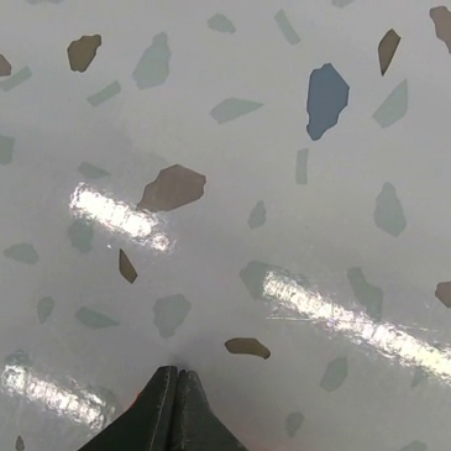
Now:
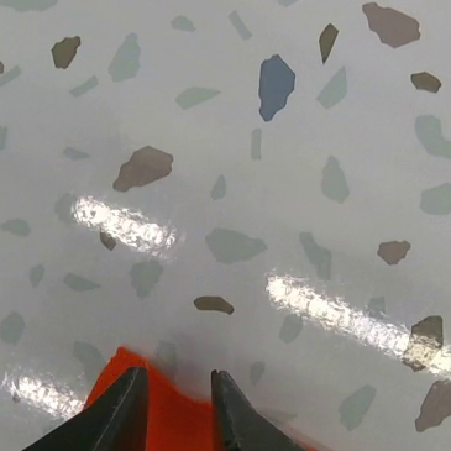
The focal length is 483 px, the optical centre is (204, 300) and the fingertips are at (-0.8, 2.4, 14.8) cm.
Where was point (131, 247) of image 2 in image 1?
[155, 279]
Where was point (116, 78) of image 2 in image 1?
[142, 85]
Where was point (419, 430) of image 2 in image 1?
out of view
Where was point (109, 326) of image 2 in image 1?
[128, 369]
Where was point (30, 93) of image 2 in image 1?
[41, 99]
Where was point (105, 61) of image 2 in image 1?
[129, 64]
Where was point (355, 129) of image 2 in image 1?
[415, 152]
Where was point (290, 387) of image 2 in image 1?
[331, 441]
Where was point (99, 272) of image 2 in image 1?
[117, 307]
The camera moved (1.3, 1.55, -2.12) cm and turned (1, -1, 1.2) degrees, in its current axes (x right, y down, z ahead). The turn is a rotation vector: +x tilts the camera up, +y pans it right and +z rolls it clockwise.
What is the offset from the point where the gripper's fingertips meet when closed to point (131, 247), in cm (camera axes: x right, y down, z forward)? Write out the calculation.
Match in image 1: (155, 279)
Lens distortion: small
With the camera's turn undone = (155, 279) rotated by (-1, 1, -1.2) degrees = (163, 288)
Shift in y = 288 - 247 = 41 px
Pixels from centre = 288 - 300 = -12 px
Depth = (focal length * move down - pixels from centre * move ahead) / shift = (483 * 1.55 - (-12) * (-2.12)) / 41 = (748.65 - 25.44) / 41 = 723.21 / 41 = 17.6 cm
Right of the camera = (x - centre x) * depth / focal length = (131 - 204) * 17.6 / 483 = -2.7 cm
Down from the camera = (y - centre y) * depth / focal length = (247 - 300) * 17.6 / 483 = -1.9 cm
Offset = (right, down, depth) - fingertips = (-2.7, -1.9, 17.6) - (-0.8, 2.4, 14.8) = (-1.9, -4.3, 2.8) cm
Is that point where the fingertips would close? no
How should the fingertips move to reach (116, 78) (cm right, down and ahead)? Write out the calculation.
Match in image 1: (142, 85)
Lens distortion: small
With the camera's turn undone = (142, 85) rotated by (-1, 1, -1.2) degrees = (147, 97)
Shift in x = 147 - 116 = 31 px
Pixels from centre = 147 - 204 = -57 px
Depth = (focal length * move right - pixels from centre * move ahead) / shift = (483 * 1.3 - (-57) * (-2.12)) / 31 = (627.9 - 120.84) / 31 = 507.06 / 31 = 16.4 cm
Right of the camera = (x - centre x) * depth / focal length = (116 - 204) * 16.4 / 483 = -3.0 cm
Down from the camera = (y - centre y) * depth / focal length = (78 - 300) * 16.4 / 483 = -7.5 cm
Offset = (right, down, depth) - fingertips = (-3.0, -7.5, 16.4) - (-0.8, 2.4, 14.8) = (-2.2, -9.9, 1.6) cm
Is that point where the fingertips would close? no
